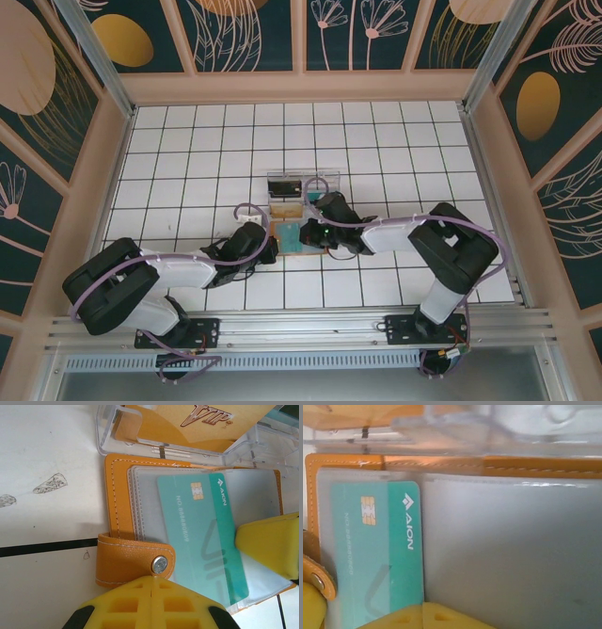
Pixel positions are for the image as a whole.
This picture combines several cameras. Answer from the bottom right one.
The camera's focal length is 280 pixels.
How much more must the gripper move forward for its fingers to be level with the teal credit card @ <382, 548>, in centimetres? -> About 1.9 cm.
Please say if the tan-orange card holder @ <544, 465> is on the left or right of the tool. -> Right.
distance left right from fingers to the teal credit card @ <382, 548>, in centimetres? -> Left: 1.5 cm.
